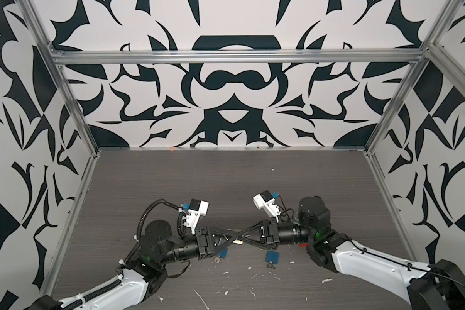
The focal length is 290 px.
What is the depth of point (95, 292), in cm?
51.5
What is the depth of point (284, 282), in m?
0.886
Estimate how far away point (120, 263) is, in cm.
66.4
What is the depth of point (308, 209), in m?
0.657
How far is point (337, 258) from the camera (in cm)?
61.8
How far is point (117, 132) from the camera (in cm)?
121.4
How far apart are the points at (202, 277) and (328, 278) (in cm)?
38.4
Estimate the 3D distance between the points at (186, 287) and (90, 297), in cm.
42.1
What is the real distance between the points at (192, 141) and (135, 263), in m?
0.707
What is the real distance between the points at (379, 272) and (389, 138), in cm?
82.4
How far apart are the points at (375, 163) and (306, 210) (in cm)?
79.6
